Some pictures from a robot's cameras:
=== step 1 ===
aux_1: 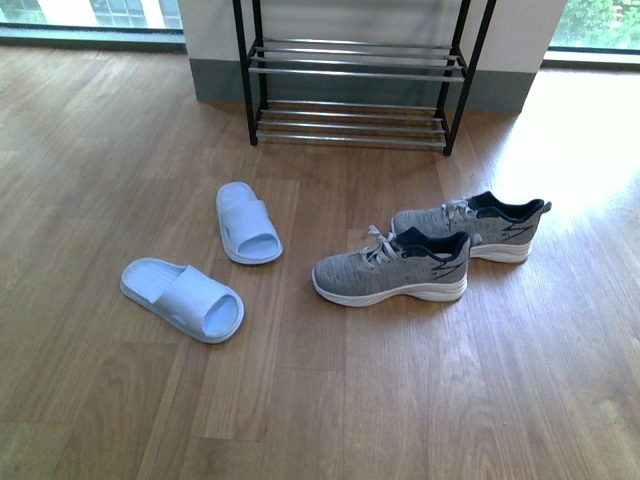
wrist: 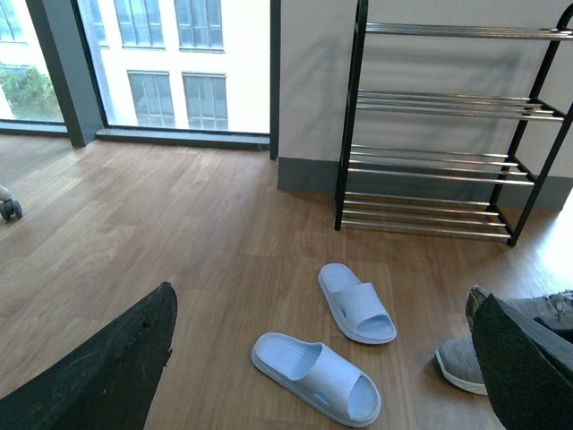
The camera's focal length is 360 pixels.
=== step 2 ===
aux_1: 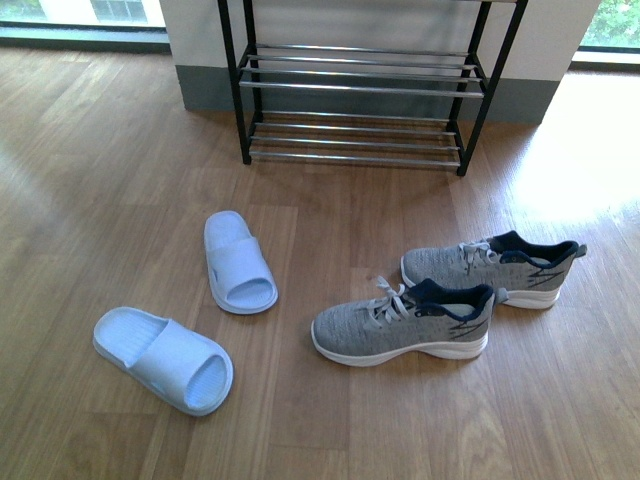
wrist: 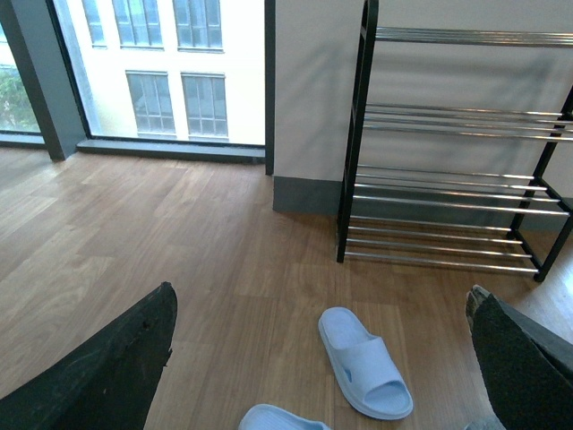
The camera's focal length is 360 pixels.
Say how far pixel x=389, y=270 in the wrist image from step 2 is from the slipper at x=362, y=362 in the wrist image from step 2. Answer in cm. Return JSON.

{"value_cm": 30}

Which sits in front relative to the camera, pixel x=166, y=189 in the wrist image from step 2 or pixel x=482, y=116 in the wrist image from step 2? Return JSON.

{"value": "pixel x=482, y=116 in the wrist image from step 2"}

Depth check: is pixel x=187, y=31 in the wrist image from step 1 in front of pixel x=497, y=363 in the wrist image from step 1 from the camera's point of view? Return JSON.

{"value": false}

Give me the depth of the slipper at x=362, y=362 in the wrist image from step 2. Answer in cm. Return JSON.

{"value_cm": 60}

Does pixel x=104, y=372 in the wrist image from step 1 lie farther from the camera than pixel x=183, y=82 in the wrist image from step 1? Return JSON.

{"value": false}

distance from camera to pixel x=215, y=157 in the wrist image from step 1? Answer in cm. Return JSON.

{"value_cm": 143}

